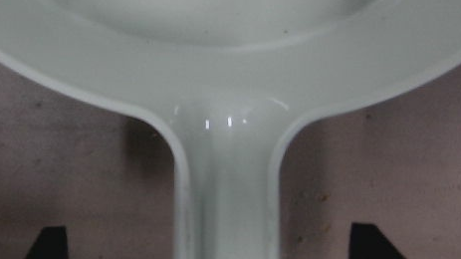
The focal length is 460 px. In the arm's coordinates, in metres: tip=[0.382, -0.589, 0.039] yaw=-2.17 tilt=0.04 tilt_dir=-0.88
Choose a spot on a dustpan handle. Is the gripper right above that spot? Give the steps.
Dustpan handle: pixel (229, 228)
Going straight down, the gripper lands at: (206, 235)
Offset right in the image ≈ 0.005 m
Offset up in the image ≈ 0.014 m
Image right, in the arm's axes = (cos(yaw), sin(yaw)) = (cos(-2.17), sin(-2.17)) = (-0.564, -0.826)
Image up, in the arm's axes = (-sin(yaw), cos(yaw)) = (0.826, -0.564)
Move = offset right * image right + offset up * image up = 0.005 * (-0.564, -0.826) + 0.014 * (0.826, -0.564) = (0.009, -0.012) m
Goal = tip + move = (0.382, -0.589) + (0.009, -0.012) = (0.391, -0.601) m
Distance to move = sqrt(0.009^2 + (-0.012)^2) = 0.015 m
Lined up (within 0.02 m)? 0.015 < 0.02, so yes
